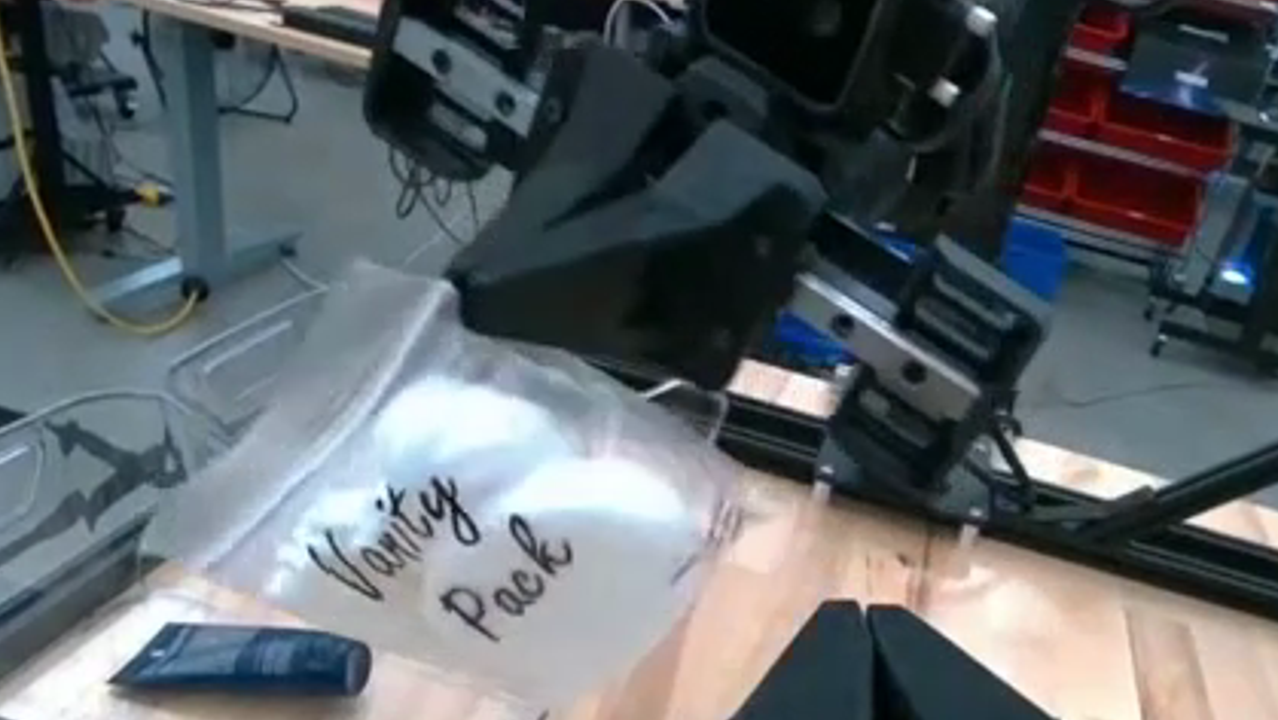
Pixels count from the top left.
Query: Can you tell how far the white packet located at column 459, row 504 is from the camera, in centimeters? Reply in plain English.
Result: The distance from the camera to the white packet located at column 459, row 504 is 18.5 centimeters.
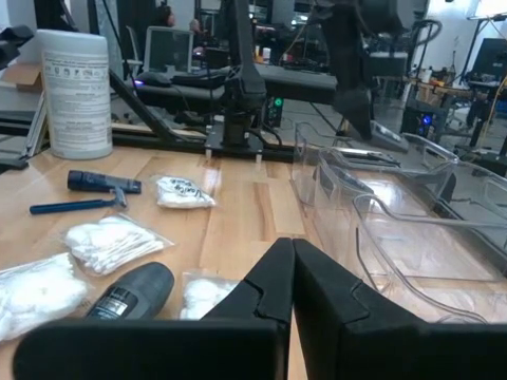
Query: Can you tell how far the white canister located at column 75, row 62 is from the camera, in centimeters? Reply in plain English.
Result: The distance from the camera to the white canister located at column 75, row 62 is 55.4 centimeters.
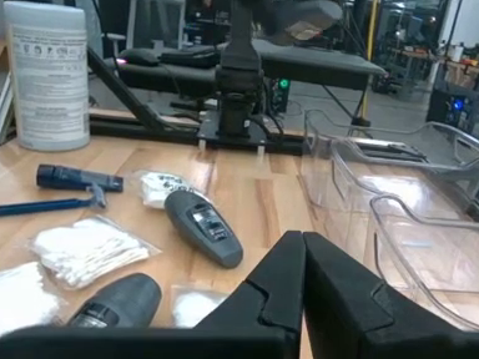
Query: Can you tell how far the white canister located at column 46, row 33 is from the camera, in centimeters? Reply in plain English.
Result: The distance from the camera to the white canister located at column 46, row 33 is 56.0 centimeters.
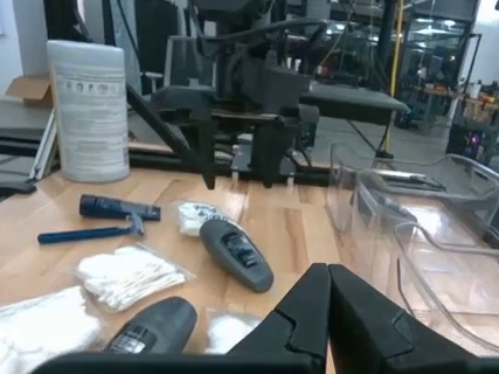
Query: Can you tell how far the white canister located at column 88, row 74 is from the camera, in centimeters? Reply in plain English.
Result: The distance from the camera to the white canister located at column 88, row 74 is 55.7 centimeters.
